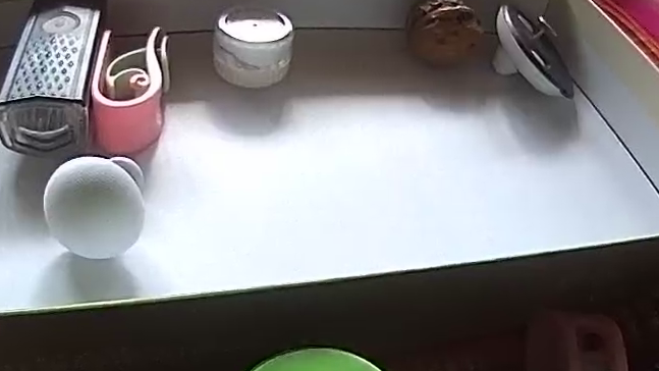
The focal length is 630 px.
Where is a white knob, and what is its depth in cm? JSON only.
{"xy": [94, 211], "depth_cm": 14.1}
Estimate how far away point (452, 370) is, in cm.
15.0
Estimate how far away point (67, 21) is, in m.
0.18
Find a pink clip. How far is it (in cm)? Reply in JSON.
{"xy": [129, 101], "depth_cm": 18.3}
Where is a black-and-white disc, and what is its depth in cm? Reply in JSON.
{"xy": [532, 48], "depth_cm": 22.2}
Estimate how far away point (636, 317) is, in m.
0.17
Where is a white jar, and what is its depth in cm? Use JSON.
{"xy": [254, 45], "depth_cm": 19.7}
